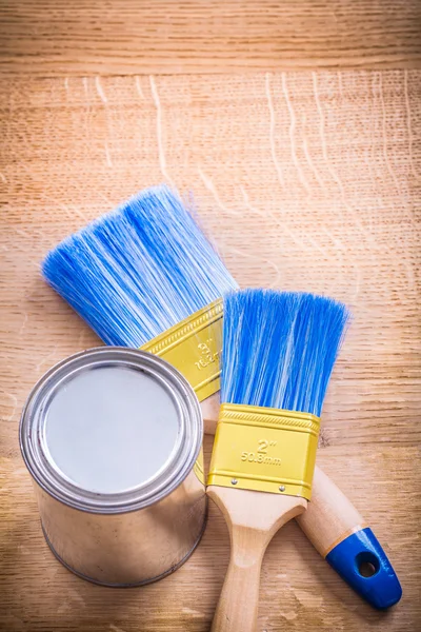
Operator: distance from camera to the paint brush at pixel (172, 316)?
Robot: 0.636 metres
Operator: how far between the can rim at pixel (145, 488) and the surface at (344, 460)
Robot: 0.128 metres
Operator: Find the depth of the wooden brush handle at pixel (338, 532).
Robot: 0.594 metres
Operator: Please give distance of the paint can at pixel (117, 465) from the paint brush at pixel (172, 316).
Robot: 0.107 metres
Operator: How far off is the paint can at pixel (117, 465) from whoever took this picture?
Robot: 0.556 metres
